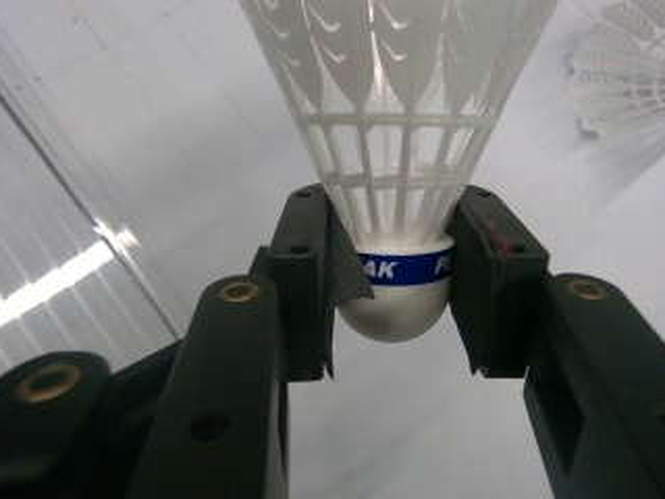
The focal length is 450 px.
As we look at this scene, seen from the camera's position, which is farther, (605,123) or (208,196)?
(605,123)

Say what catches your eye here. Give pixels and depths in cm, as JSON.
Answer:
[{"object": "shuttlecock", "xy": [393, 146], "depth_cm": 8.4}]

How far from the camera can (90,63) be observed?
7.89 inches

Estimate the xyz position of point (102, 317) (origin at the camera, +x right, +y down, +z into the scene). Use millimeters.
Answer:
(-87, 26, 179)

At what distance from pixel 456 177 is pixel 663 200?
18.1 cm

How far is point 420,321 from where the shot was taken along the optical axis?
0.332 feet

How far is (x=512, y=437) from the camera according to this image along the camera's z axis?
0.588ft

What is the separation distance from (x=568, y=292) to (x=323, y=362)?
0.154 ft

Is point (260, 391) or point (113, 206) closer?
point (260, 391)

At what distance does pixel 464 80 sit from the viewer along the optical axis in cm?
7.5

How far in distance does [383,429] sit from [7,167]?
0.182m

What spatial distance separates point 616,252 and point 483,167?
0.243 feet

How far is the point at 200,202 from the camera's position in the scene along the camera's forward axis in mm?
191

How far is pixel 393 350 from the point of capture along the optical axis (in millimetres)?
184

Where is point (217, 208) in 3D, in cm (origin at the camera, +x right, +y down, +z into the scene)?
(-4.7, -1.7, 19.1)

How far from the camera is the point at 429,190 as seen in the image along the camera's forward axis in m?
0.089

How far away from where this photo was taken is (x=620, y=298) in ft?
0.238
